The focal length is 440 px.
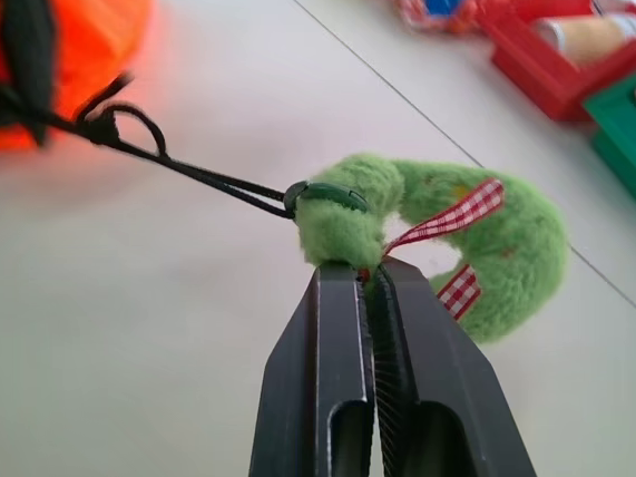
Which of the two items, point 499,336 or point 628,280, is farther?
point 628,280

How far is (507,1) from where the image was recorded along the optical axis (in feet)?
1.35

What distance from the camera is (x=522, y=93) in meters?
0.39

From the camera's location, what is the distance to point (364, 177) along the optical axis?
109 millimetres

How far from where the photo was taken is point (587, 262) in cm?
26.0

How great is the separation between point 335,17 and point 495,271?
0.34 metres

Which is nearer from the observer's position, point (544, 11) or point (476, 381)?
point (476, 381)

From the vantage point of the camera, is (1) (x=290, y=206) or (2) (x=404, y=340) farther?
(1) (x=290, y=206)

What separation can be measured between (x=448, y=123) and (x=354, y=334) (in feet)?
0.94

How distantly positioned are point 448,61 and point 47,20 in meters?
0.33

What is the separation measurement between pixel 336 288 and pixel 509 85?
393 mm

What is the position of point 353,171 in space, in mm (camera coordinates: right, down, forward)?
(9, -17, 110)

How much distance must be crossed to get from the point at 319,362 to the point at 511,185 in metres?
0.08

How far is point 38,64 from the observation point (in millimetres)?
145

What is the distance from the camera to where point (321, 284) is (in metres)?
0.08

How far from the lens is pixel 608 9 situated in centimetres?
43.4

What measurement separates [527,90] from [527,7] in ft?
0.33

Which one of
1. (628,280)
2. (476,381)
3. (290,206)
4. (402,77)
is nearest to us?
(476,381)

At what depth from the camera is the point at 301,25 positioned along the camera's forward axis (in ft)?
1.16

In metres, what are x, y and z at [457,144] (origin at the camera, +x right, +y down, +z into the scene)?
(0.097, -0.065, 0.306)

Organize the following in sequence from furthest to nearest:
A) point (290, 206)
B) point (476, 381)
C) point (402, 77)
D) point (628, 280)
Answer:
point (402, 77) → point (628, 280) → point (290, 206) → point (476, 381)

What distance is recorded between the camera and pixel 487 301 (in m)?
0.11

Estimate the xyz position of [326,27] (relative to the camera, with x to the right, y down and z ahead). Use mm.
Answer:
(7, -174, 365)
